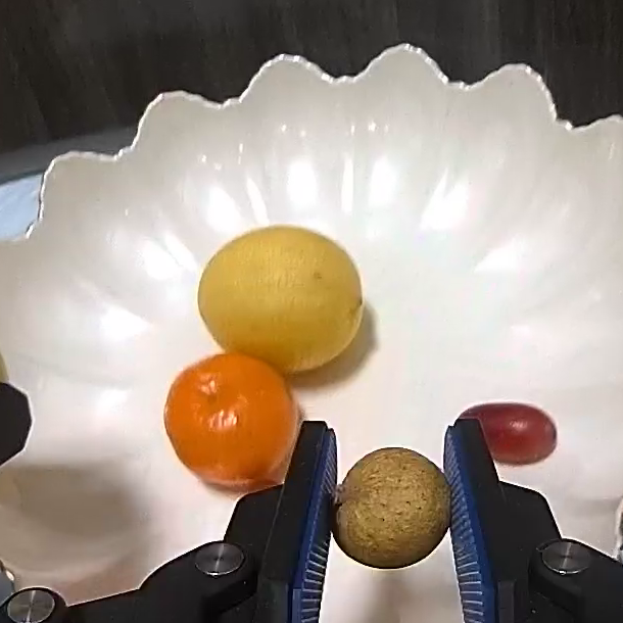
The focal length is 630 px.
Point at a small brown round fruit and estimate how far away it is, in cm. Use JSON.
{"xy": [392, 513], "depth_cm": 9.5}
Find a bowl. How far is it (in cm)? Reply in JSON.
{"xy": [512, 245], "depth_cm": 26.6}
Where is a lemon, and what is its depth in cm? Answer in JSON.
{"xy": [279, 295], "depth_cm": 21.0}
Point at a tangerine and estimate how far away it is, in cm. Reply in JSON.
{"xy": [228, 411], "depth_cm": 19.4}
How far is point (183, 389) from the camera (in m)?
0.20
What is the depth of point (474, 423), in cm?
11.8
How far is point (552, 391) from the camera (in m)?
0.22
